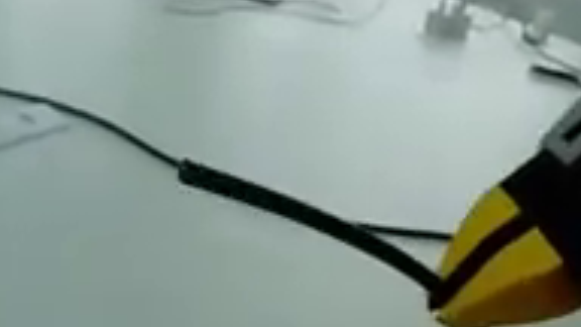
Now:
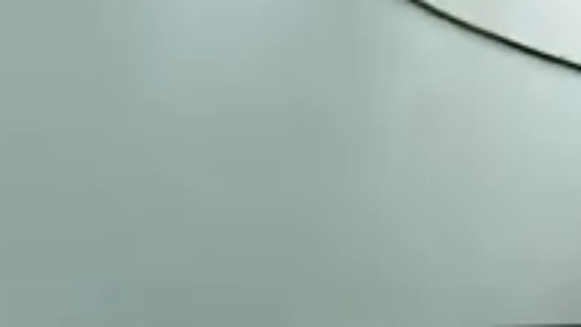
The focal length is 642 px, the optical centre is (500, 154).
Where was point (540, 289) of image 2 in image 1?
out of view
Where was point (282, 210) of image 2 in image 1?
out of view
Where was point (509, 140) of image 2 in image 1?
out of view
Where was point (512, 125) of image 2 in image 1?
out of view
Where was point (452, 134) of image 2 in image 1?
out of view
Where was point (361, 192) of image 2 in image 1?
out of view
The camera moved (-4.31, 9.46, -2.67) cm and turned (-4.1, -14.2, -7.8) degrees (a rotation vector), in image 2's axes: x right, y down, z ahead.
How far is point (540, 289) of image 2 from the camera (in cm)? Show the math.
In image 1: out of view, so can't triangulate
Depth by eye ≈ 31.1 cm
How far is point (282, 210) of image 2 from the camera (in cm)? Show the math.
In image 1: out of view, so can't triangulate
Depth by eye ≈ 29.3 cm
